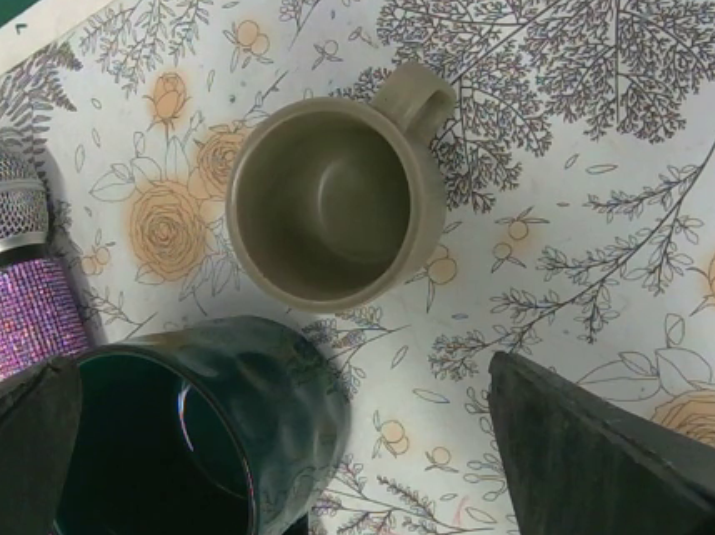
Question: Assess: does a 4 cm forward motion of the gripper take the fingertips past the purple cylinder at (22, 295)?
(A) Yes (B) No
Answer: (B)

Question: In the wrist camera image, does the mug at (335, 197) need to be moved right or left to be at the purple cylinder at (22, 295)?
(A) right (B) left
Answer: (B)

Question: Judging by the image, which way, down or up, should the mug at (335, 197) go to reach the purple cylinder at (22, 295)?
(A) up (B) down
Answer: (B)

